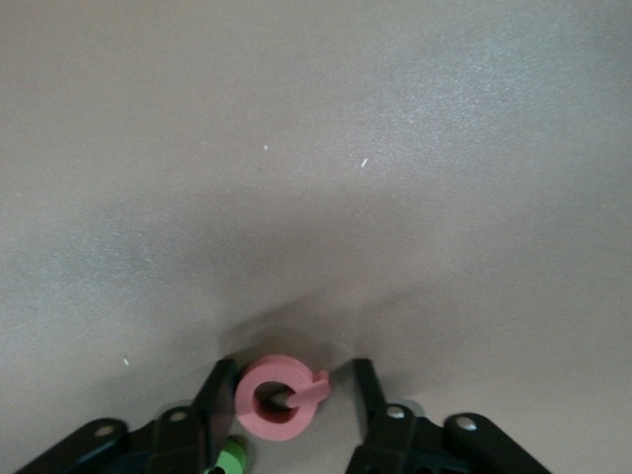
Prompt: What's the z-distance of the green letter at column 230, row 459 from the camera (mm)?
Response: 153 mm.

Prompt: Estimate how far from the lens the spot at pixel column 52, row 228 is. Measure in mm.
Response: 149 mm.

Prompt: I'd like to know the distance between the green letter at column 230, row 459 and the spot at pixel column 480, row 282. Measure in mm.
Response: 122 mm.

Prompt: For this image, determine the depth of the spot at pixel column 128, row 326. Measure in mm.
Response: 154 mm.

